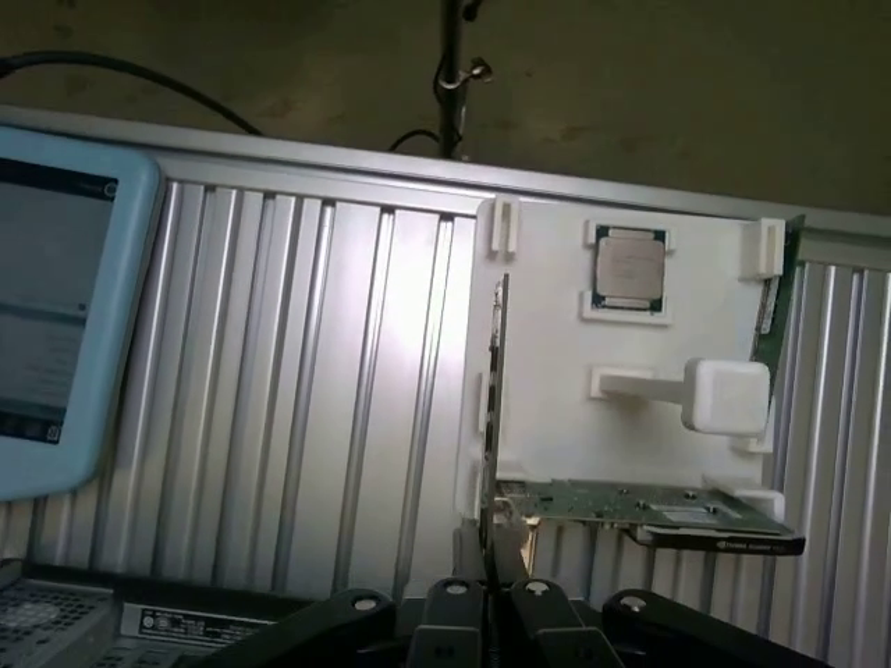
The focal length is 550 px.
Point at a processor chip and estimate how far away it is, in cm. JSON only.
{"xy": [629, 256], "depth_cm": 34.2}
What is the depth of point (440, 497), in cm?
35.7
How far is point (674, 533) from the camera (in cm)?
27.2
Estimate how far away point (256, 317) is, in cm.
36.3
